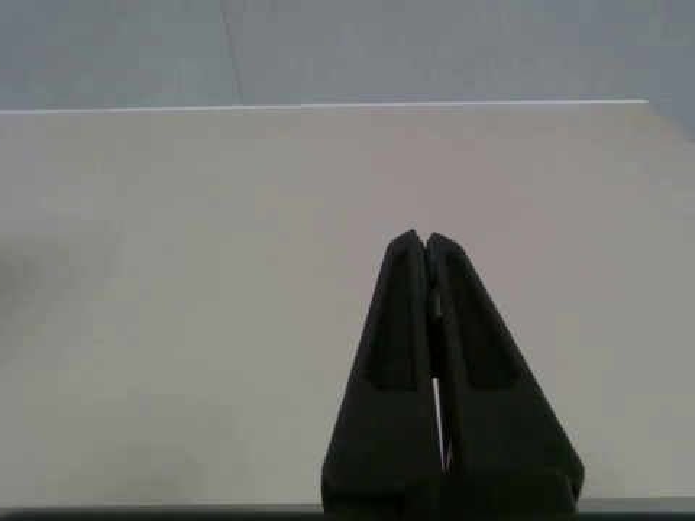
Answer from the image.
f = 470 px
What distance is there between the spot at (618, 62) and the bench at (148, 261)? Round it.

70 cm

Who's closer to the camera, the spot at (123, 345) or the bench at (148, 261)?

The spot at (123, 345)

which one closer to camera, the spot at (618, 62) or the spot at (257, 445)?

The spot at (257, 445)

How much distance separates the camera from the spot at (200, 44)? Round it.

70 cm

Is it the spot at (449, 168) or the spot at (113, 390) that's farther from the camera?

The spot at (449, 168)

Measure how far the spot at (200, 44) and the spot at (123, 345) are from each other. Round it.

51 cm

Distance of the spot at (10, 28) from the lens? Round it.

70 cm

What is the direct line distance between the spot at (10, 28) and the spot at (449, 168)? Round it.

66 cm

